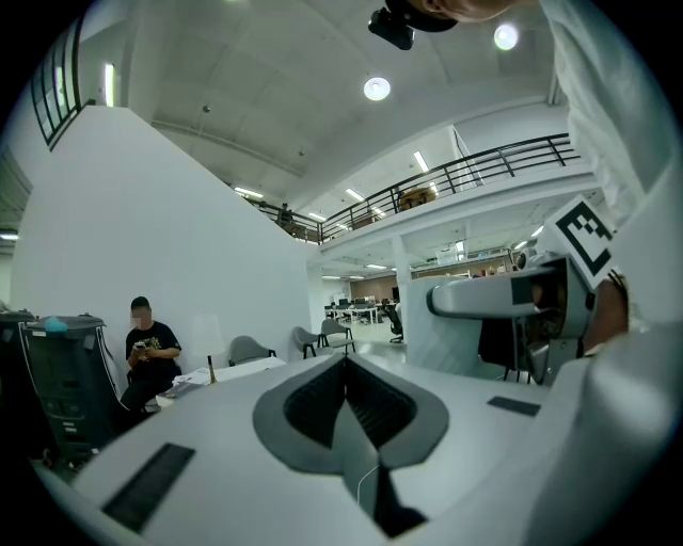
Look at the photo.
**Question:** Depth check: which is nearer the camera, the spot at (286, 160) or the spot at (445, 252)?
**Answer:** The spot at (445, 252).

**Question:** Depth check: which is nearer the camera, the spot at (474, 205) or the spot at (462, 238)?
**Answer:** The spot at (474, 205).

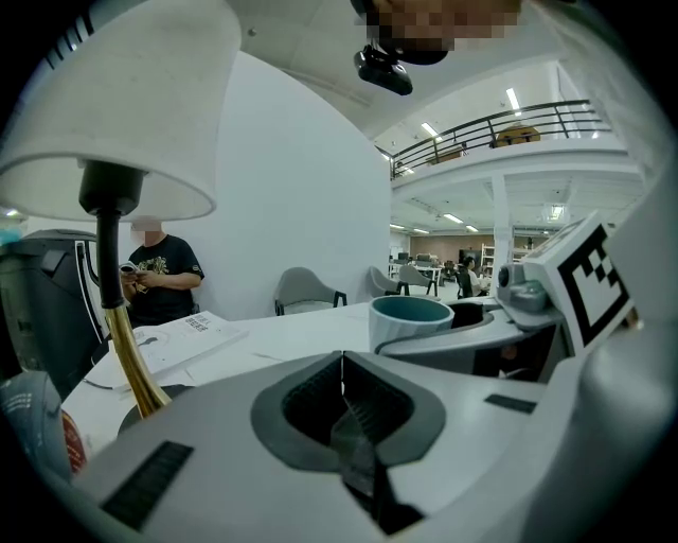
**Question:** Depth check: which is nearer the camera, the spot at (216, 278) or the spot at (449, 281)?
**Answer:** The spot at (216, 278).

**Question:** Depth check: which is nearer the camera, the spot at (456, 213) or the spot at (209, 304)?
**Answer:** The spot at (209, 304).

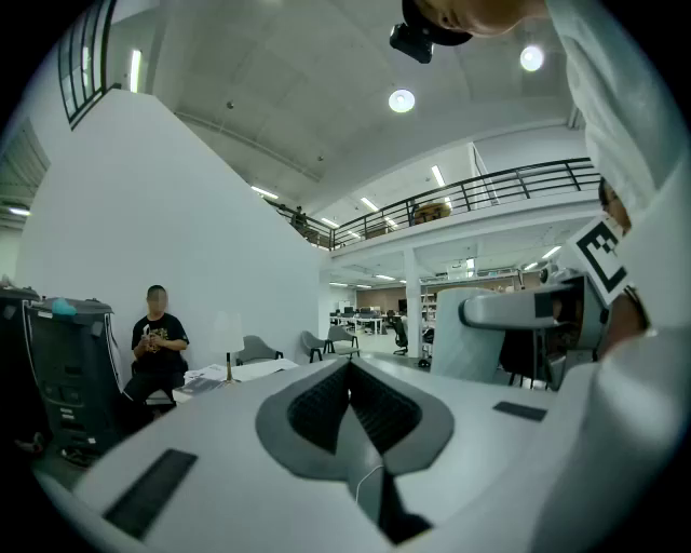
**Question:** Depth check: which is nearer the camera, the spot at (319, 151) or the spot at (416, 304)?
**Answer:** The spot at (416, 304).

**Question:** Depth check: which is nearer the camera, the spot at (301, 311) or the spot at (449, 225)?
**Answer:** The spot at (301, 311).

